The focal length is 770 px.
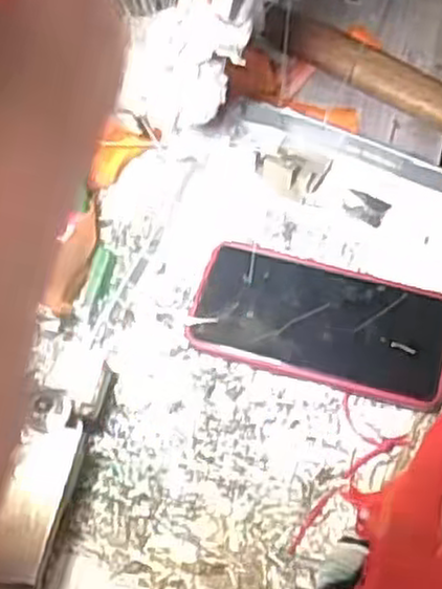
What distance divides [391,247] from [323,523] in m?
0.187

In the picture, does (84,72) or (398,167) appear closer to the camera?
(84,72)

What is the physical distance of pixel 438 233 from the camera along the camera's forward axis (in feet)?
1.683

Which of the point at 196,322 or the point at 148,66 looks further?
the point at 196,322

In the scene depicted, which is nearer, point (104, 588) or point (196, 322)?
point (104, 588)

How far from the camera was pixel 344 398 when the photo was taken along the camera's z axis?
1.521 feet

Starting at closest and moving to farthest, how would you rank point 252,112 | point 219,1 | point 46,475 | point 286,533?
point 219,1, point 46,475, point 286,533, point 252,112

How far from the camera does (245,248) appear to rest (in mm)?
494

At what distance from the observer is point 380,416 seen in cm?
46.4

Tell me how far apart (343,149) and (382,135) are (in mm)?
55

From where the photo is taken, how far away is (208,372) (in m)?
0.466

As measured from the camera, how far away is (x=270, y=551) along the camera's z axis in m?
0.430

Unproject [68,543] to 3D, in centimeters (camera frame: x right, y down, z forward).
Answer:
(-8.3, 13.8, 44.0)

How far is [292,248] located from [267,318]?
2.38 inches

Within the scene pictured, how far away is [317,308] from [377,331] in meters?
0.040

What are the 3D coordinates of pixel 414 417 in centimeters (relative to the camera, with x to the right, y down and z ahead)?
(11.8, 7.5, 45.9)

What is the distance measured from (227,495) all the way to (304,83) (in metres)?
0.305

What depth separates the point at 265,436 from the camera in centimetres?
45.9

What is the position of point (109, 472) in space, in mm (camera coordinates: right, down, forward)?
(-62, 102, 450)

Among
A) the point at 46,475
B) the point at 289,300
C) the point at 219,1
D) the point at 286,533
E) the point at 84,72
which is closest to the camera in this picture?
the point at 84,72

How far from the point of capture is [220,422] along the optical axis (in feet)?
1.494

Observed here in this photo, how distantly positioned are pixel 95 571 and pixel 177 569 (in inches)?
1.73

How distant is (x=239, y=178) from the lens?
20.88 inches
